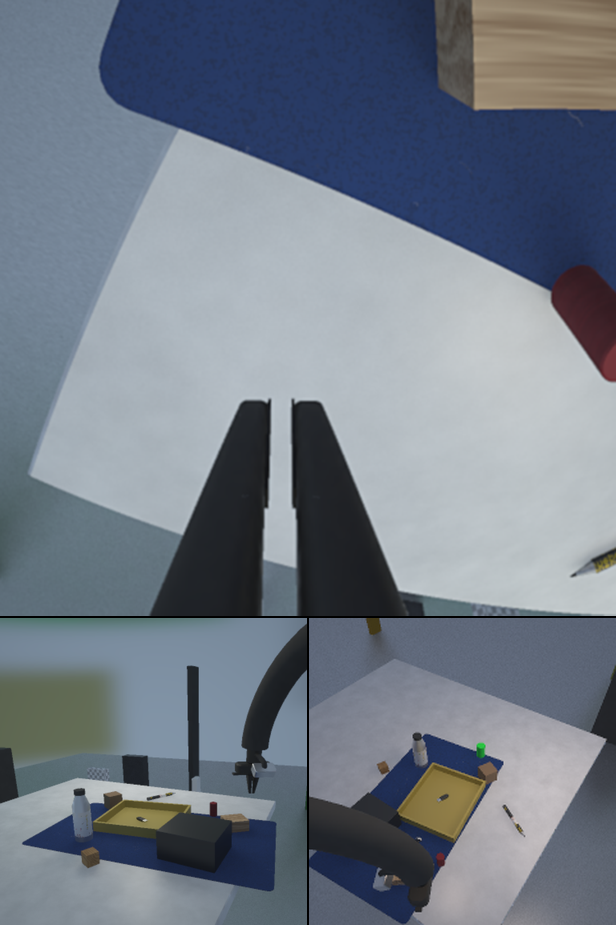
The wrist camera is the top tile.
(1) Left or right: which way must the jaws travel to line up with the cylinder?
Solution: Right
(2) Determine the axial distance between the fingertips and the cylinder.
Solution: 4.2 centimetres
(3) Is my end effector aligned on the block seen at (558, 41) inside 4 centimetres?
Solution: No
